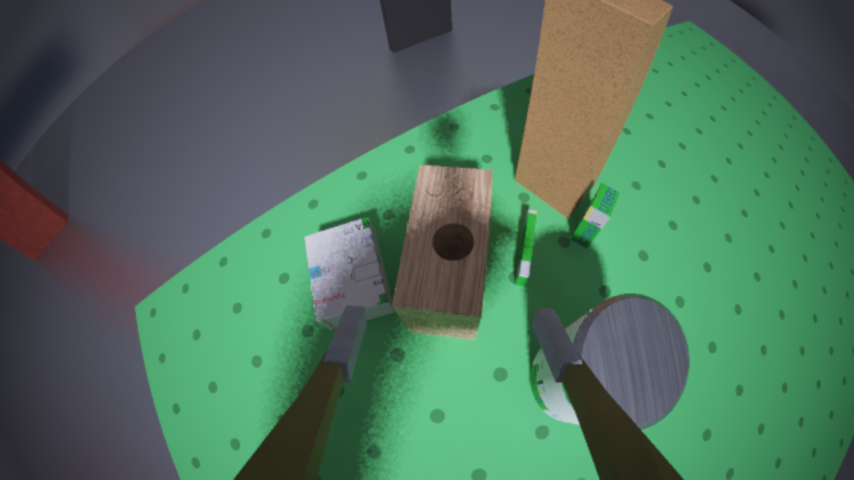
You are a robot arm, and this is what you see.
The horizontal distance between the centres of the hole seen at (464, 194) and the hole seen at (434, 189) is 21 millimeters.
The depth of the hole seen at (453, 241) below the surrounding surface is 42 millimeters.
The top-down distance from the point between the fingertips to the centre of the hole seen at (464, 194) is 99 millimeters.
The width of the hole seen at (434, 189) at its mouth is 12 millimeters.
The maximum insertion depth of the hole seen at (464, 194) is 3 millimeters.
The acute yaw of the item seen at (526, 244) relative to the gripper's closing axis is 77 deg.
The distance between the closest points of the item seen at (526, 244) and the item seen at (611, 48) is 27 millimeters.
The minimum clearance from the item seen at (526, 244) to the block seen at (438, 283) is 29 millimeters.
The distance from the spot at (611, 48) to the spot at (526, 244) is 164 millimeters.
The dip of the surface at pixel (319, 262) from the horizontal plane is 0 deg.
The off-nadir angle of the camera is 27 deg.
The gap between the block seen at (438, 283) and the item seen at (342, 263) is 15 millimeters.
